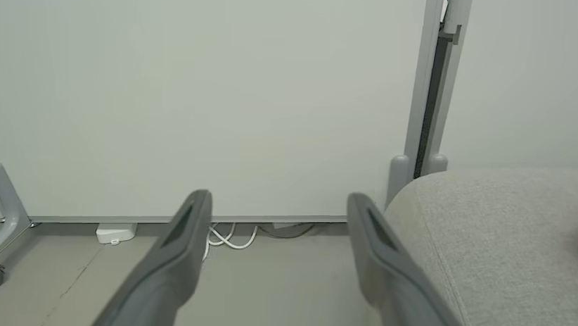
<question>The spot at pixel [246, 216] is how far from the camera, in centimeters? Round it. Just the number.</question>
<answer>82</answer>
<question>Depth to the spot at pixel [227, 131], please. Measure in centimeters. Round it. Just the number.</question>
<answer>72</answer>
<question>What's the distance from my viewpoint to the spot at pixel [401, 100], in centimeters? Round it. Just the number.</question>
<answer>68</answer>
